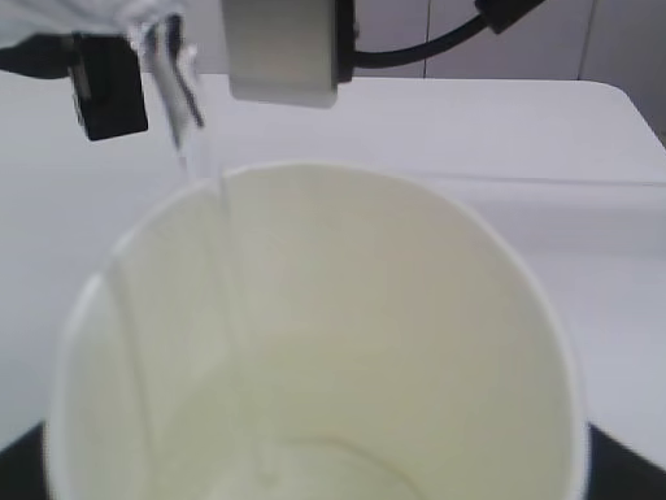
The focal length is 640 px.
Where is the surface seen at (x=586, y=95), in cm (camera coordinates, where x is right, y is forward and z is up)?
(19.0, 49.0, 11.7)

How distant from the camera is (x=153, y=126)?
0.46 meters

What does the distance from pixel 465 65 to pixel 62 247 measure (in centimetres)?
111.8

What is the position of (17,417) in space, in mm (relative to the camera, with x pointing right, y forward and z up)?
(-117, 236, -62)

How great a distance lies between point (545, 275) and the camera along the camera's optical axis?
0.998 ft

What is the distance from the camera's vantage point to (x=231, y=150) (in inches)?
16.73

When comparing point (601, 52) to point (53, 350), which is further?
point (601, 52)

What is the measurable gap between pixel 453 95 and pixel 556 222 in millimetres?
191

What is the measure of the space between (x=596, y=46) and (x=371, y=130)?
3.441ft

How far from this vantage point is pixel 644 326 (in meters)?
0.28

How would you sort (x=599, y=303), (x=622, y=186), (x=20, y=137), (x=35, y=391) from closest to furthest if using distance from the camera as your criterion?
(x=35, y=391) → (x=599, y=303) → (x=622, y=186) → (x=20, y=137)

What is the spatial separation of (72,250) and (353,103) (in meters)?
0.25

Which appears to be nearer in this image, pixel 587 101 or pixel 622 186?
pixel 622 186

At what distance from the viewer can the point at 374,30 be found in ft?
4.32

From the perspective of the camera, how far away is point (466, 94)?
1.635 ft

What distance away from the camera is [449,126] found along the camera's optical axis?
44.8 centimetres

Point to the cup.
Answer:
(313, 372)

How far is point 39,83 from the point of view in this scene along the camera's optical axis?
53.9 centimetres

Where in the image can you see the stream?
(225, 266)
